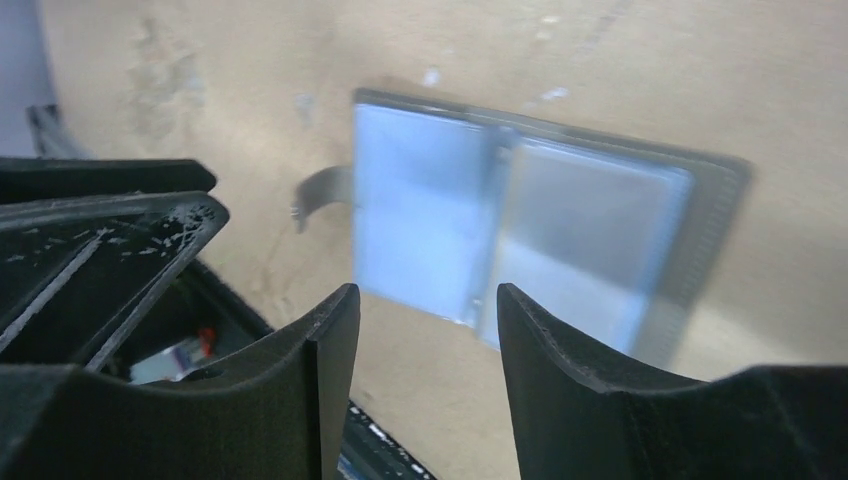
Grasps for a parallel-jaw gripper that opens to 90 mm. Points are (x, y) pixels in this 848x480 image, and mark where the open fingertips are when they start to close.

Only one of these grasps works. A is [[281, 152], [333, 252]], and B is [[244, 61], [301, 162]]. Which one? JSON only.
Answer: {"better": "A", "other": "misses"}

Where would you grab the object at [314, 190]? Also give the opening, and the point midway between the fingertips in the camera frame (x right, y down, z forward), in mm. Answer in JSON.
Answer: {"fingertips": [[289, 171], [329, 226]], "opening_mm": 41, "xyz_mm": [-71, -28, 251]}

